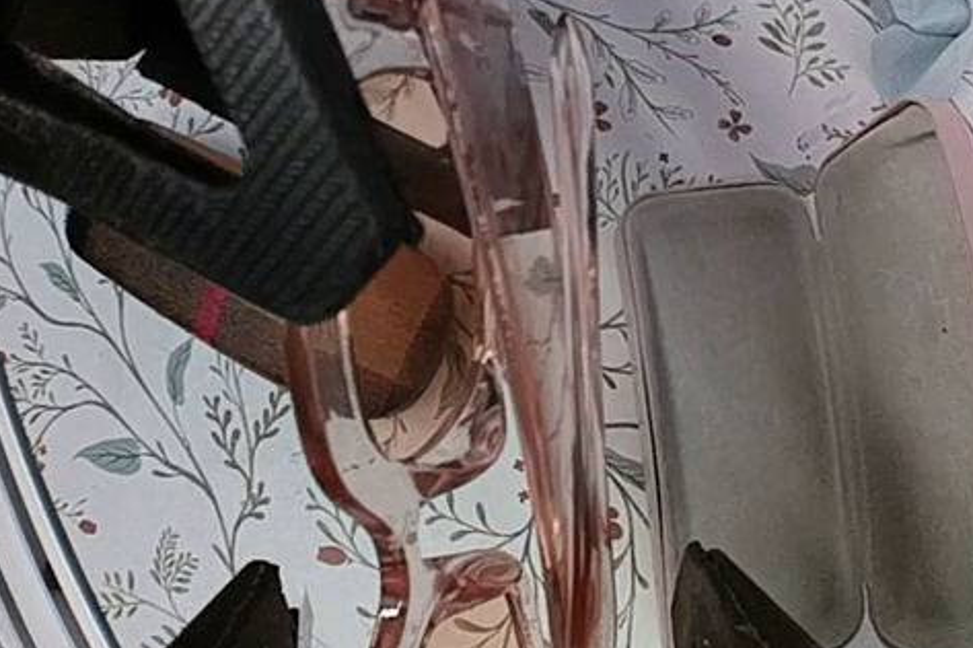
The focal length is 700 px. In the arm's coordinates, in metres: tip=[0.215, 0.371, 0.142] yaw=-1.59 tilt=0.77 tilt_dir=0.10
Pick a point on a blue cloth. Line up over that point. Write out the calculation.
Blue cloth: pixel (939, 11)
Going straight down, the gripper lands at: (528, 520)
Error right in the image ≈ 0.184 m
Error up in the image ≈ 0.182 m
Image right, in the arm's axes = (cos(yaw), sin(yaw)) = (cos(-1.59), sin(-1.59)) = (-0.019, -1.000)
Image up, in the arm's axes = (-sin(yaw), cos(yaw)) = (1.000, -0.019)
Move = error right × image right + error up × image up = 0.184 × (-0.019, -1.000) + 0.182 × (1.000, -0.019) = (0.179, -0.187) m
Goal = tip + move = (0.215, 0.371) + (0.179, -0.187) = (0.394, 0.184) m
Length of the move = √(0.179² + (-0.187)²) = 0.259 m
Already lined up (within 0.02 m)? 0.259 ≥ 0.02, so no
